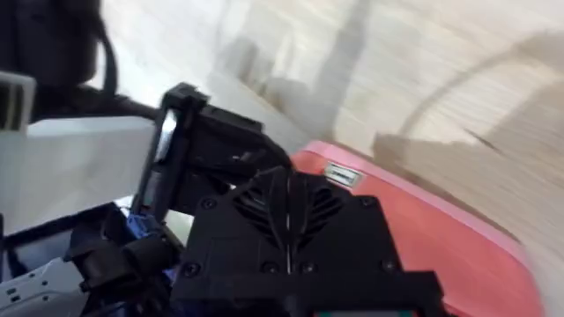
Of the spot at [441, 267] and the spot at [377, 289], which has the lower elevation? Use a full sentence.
Of the spot at [441, 267] and the spot at [377, 289], the spot at [441, 267] is lower.

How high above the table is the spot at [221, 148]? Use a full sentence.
Measured up from the table, the spot at [221, 148] is at 0.126 m.

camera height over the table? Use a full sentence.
The camera is 0.301 m above the table.

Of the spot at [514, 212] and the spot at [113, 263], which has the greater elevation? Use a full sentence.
Of the spot at [514, 212] and the spot at [113, 263], the spot at [113, 263] is higher.

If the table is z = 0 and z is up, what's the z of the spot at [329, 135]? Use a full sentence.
The spot at [329, 135] is 0.000 m above the table.

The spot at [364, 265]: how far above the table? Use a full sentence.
Measured up from the table, the spot at [364, 265] is at 0.220 m.

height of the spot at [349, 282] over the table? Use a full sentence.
Relative to the table, the height of the spot at [349, 282] is 0.232 m.

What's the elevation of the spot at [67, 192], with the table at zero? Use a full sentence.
Measured up from the table, the spot at [67, 192] is at 0.227 m.

